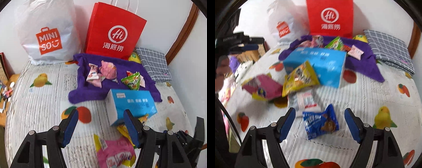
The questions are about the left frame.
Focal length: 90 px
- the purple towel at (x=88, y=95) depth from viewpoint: 24 centimeters
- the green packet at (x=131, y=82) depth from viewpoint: 31 centimeters
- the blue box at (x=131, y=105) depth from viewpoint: 22 centimeters
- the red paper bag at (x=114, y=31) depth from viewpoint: 31 centimeters
